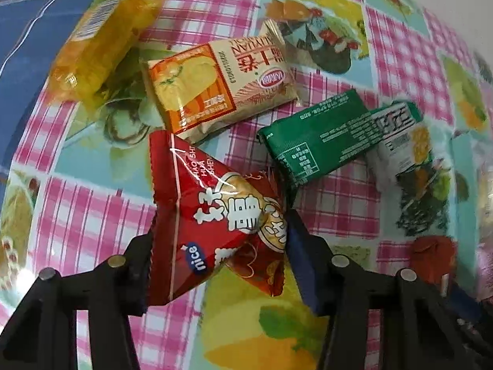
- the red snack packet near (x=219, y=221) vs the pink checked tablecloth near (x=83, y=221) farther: pink checked tablecloth
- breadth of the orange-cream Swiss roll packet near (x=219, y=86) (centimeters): 5.2
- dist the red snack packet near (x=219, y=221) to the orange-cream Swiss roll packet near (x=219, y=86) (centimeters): 8.0
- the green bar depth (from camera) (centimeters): 13.5
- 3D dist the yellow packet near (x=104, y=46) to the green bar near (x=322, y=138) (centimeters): 14.9
